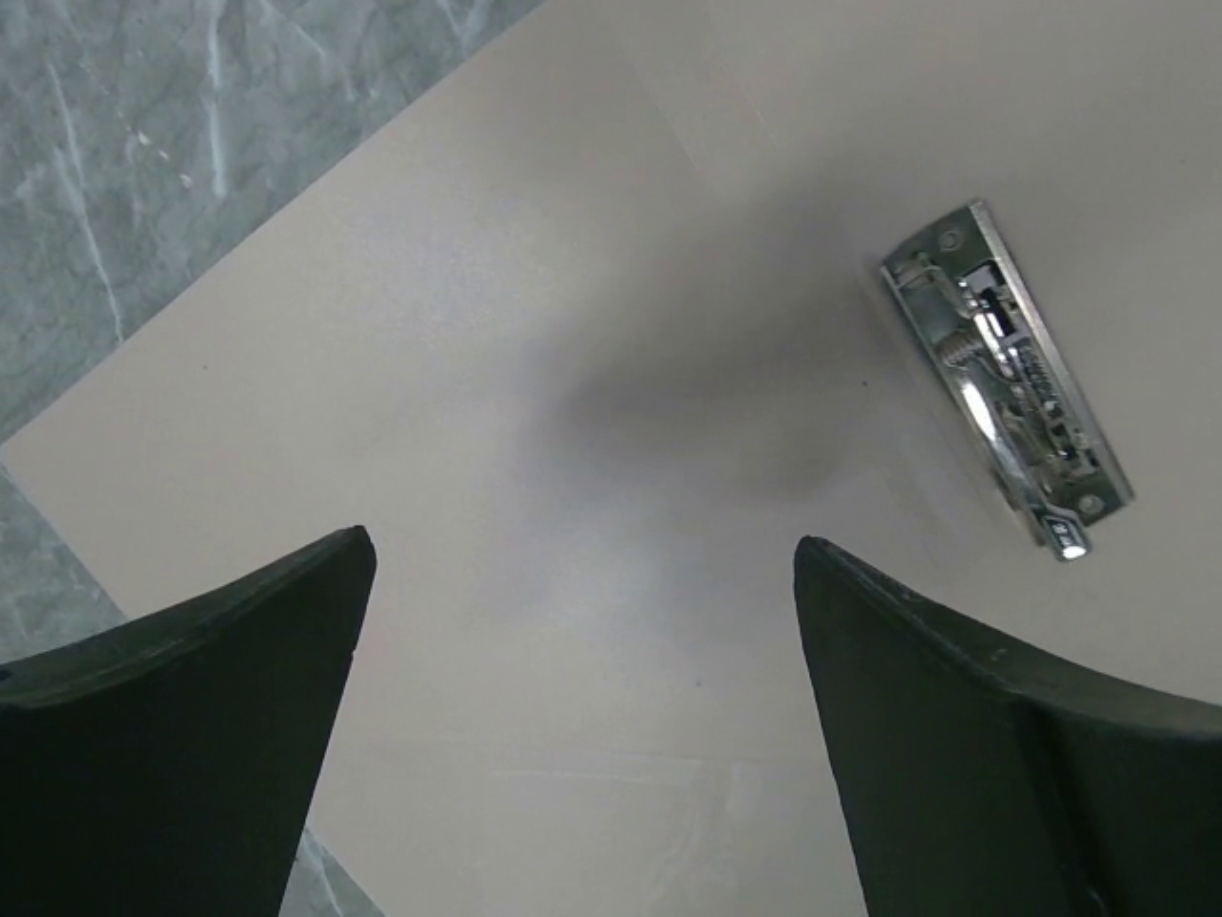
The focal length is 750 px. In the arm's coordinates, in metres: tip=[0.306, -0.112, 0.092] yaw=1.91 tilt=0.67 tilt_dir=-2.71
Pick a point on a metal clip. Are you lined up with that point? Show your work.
Metal clip: at (957, 285)
Going straight down, the gripper lands at: (610, 466)
Error right in the image ≈ 0.096 m
Error up in the image ≈ 0.054 m
Image right, in the arm's axes = (cos(yaw), sin(yaw)) = (cos(1.91), sin(1.91)) = (-0.333, 0.943)
Image up, in the arm's axes = (-sin(yaw), cos(yaw)) = (-0.943, -0.333)
Move = error right · image right + error up · image up = 0.096 · (-0.333, 0.943) + 0.054 · (-0.943, -0.333) = (-0.083, 0.073) m
Goal = tip + move = (0.306, -0.112) + (-0.083, 0.073) = (0.223, -0.039) m
Length of the move = √((-0.083)² + 0.073²) = 0.111 m
Lined up (within 0.02 m)? 0.111 ≥ 0.02, so no
